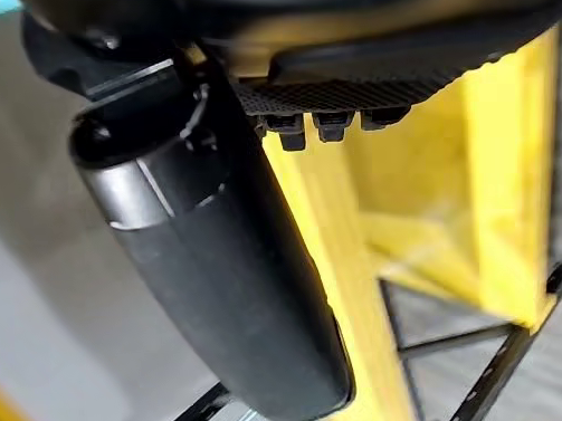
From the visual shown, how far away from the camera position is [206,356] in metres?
0.073

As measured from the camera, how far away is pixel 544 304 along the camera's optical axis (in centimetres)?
58.4

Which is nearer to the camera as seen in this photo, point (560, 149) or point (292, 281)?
point (292, 281)

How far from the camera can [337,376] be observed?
3.22 inches

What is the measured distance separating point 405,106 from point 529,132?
0.501m

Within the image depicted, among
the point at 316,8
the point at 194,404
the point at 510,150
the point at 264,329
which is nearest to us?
the point at 316,8

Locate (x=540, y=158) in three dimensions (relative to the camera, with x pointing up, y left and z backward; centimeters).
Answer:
(7.7, -37.9, -48.2)

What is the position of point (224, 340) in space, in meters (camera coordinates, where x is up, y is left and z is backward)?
(-0.026, 0.012, -0.068)

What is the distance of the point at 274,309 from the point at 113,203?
3.5cm

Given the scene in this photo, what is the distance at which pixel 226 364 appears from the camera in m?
0.072

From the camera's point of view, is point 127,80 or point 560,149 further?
point 560,149

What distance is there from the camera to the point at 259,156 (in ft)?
0.210

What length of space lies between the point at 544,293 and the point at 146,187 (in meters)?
0.745

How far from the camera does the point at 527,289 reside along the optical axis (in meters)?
0.560

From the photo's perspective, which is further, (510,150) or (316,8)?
(510,150)

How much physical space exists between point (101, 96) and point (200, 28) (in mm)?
18

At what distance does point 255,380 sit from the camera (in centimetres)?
7.4

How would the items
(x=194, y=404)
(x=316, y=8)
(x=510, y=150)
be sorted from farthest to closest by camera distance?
(x=194, y=404), (x=510, y=150), (x=316, y=8)

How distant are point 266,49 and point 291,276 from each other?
4.1cm

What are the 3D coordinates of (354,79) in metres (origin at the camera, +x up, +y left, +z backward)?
(0.025, -0.014, -0.066)

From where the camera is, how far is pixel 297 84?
6.7 cm

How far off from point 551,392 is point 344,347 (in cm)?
111.1

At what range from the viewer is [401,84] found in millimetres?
69
